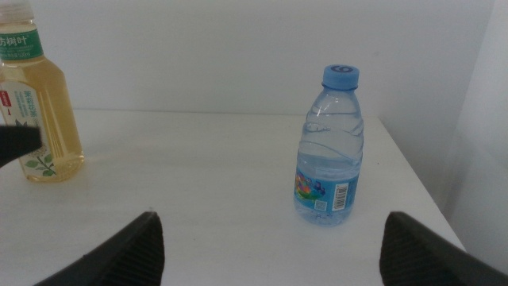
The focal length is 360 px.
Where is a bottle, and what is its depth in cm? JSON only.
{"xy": [330, 148], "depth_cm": 33.8}
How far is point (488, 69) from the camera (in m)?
0.559
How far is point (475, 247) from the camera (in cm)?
57.3
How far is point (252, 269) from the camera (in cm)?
32.5
